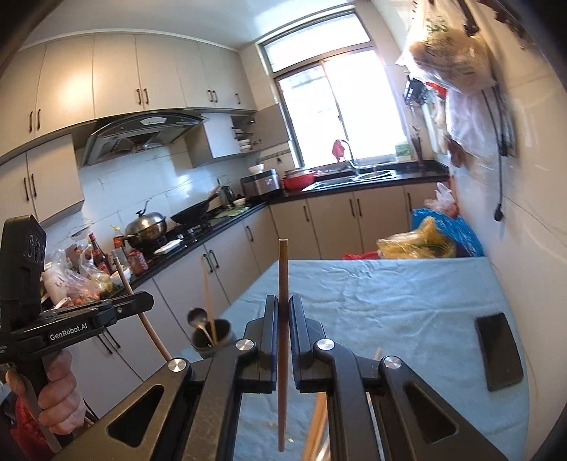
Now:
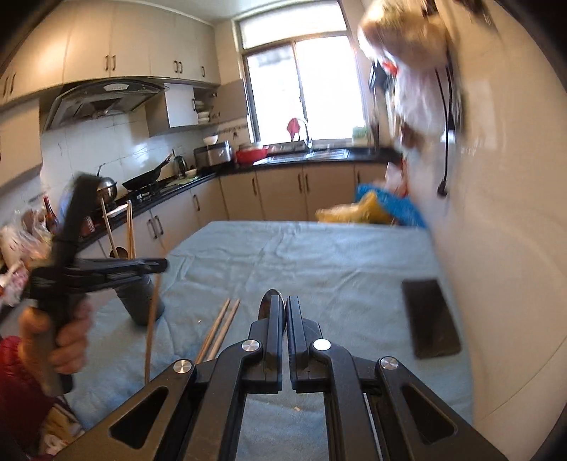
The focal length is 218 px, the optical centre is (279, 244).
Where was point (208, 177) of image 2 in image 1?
[259, 207]
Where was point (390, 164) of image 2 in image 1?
[440, 183]
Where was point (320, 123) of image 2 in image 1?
[362, 142]
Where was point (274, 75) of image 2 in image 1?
[308, 96]
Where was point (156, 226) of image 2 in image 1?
[211, 260]
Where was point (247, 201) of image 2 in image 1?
[299, 229]
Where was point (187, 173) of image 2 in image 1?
[235, 202]
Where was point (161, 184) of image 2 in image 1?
[210, 215]
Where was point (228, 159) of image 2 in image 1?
[276, 187]
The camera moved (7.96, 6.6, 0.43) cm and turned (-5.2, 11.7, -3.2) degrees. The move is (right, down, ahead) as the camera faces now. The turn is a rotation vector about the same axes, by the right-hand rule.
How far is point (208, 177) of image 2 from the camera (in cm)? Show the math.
Same point in image 1: (259, 207)
Lens distortion: small
Corrected for the turn = (259, 207) rotated by (5.2, -11.7, 3.2) degrees = (215, 182)
Disparity in x = 215 - 208 = 7 px, too small to triangulate
Depth: about 163.0 cm
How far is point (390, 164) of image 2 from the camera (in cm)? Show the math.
Same point in image 1: (440, 183)
Lens distortion: too large to triangulate
Depth: about 106.2 cm
